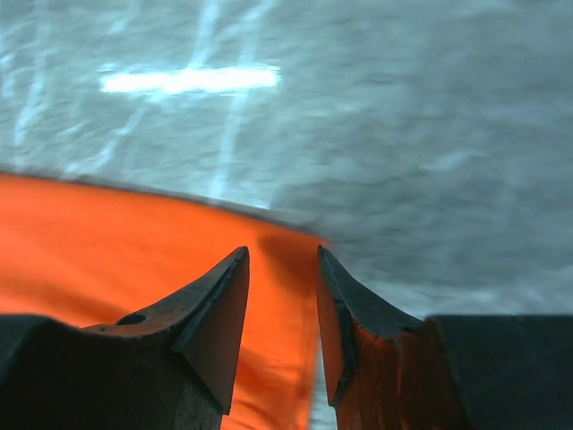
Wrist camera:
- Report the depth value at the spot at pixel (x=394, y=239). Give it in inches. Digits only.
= 6.4
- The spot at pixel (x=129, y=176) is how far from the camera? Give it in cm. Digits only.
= 17.5
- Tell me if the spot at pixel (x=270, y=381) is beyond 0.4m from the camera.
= no
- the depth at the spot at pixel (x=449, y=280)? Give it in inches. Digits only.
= 6.4
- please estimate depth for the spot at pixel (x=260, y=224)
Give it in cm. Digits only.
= 17.1
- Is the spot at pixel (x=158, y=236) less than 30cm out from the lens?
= yes
